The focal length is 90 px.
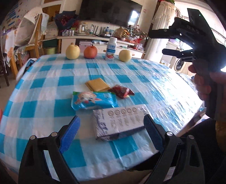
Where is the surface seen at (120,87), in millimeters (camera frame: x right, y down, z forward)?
(27, -15, 259)

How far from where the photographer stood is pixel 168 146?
50 mm

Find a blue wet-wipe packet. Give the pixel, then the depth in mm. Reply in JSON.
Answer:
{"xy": [94, 101], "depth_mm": 188}

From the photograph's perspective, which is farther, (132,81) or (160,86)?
(160,86)

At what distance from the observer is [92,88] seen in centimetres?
25.7

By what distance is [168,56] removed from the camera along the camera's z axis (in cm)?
191.6

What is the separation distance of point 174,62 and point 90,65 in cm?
246.5

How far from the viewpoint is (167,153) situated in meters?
0.044

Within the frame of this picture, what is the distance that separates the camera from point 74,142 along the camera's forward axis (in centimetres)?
13.6

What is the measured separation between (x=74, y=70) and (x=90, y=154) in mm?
300

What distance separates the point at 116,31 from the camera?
1491mm

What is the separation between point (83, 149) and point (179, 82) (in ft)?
2.489

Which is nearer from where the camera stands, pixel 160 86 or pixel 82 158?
pixel 82 158

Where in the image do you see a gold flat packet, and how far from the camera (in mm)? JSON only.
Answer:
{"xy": [97, 84], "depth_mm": 271}

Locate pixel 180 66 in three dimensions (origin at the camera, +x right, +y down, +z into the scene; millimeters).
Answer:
(2128, -807, 1934)

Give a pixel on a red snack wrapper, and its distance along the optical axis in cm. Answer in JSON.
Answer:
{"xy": [122, 91], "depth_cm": 25.2}

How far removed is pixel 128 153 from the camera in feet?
0.464

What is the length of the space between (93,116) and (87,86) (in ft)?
0.417

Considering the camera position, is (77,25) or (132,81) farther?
(77,25)

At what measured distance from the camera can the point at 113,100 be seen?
0.721 feet
